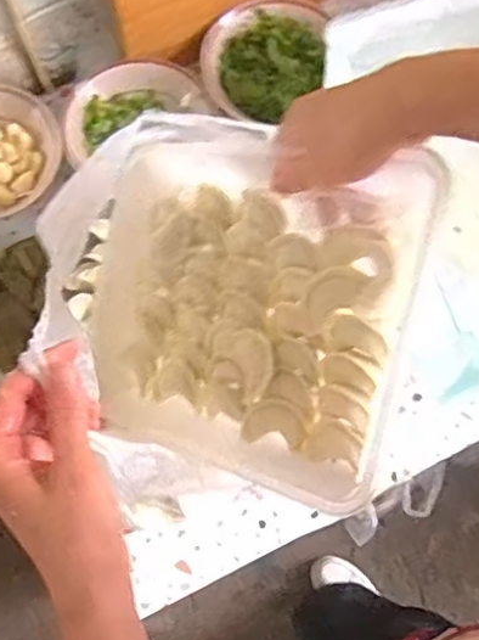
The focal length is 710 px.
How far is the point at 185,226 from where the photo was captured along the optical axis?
599 mm

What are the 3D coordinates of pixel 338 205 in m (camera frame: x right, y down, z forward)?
(0.070, -0.081, 0.537)

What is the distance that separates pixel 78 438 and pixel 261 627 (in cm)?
114.7

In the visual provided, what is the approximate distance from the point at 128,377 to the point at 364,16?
14.98 inches

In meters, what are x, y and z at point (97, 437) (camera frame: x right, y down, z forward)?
(-0.083, 0.068, 0.406)

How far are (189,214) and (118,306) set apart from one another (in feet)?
0.356

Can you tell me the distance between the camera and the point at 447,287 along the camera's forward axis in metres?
0.758

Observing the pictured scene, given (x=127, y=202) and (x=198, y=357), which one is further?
(x=127, y=202)

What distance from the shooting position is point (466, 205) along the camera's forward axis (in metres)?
0.761

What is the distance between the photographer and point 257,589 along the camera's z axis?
4.467 feet

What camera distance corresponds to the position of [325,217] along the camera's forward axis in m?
0.541

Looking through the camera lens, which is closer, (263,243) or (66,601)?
(66,601)

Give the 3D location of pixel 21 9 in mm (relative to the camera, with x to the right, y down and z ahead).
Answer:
(-230, -321, 785)

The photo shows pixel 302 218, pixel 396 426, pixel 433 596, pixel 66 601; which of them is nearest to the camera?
pixel 66 601

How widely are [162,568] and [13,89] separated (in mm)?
540

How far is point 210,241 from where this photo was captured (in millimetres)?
592

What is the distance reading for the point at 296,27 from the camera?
86.7 cm

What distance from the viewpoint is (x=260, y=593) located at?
136.5 cm

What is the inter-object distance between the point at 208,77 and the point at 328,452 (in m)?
0.505

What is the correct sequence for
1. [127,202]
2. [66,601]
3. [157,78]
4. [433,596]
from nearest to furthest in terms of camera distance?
[66,601] < [127,202] < [157,78] < [433,596]

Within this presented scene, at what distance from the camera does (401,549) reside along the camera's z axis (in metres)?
1.416

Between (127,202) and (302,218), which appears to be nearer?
(302,218)

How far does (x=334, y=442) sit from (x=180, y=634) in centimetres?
102.4
